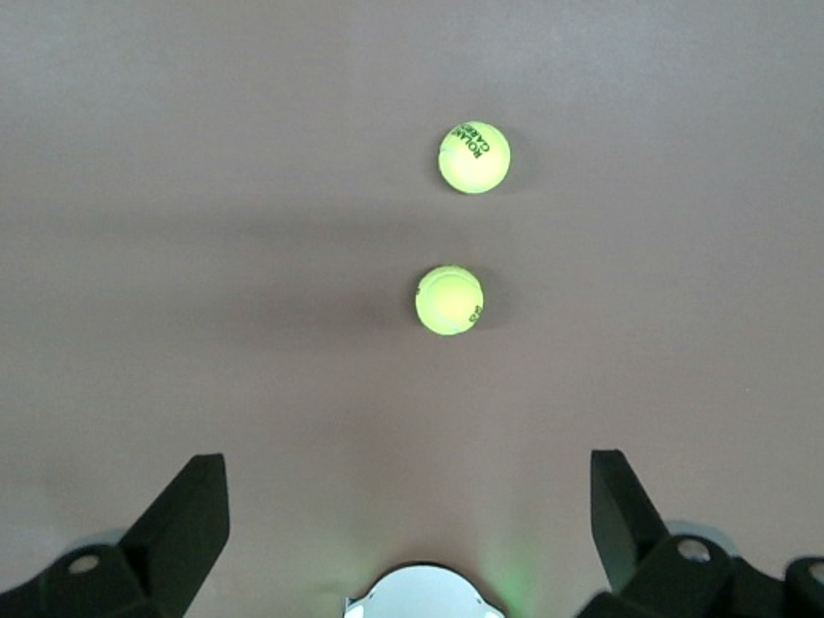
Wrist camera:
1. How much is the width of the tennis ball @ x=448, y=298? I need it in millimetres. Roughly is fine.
~63 mm.
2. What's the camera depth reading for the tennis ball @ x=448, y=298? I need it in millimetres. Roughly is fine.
~590 mm.
